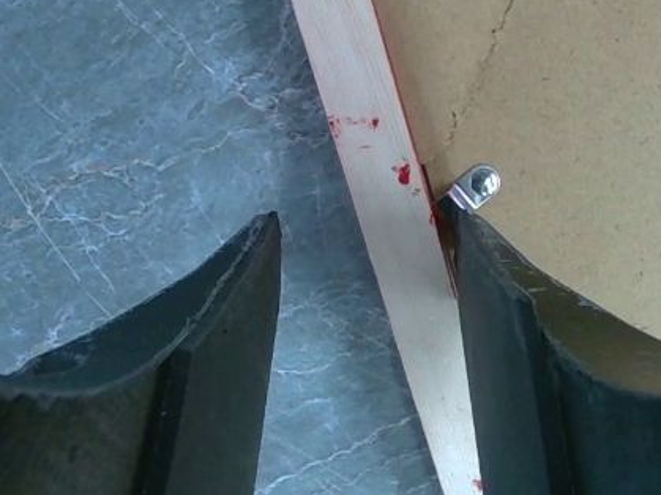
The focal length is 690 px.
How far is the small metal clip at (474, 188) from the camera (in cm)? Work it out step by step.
Real size ≈ 1.1 cm
Opposite edges: (458, 205), (494, 169)
Size in the image = √((494 - 458)² + (205 - 169)²) = 51 px
Distance = focal length × real size / size in the image = 690 × 1.1 / 51 = 14.9 cm
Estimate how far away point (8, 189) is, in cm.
16.8
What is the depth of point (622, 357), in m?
0.076
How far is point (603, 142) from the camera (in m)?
0.151
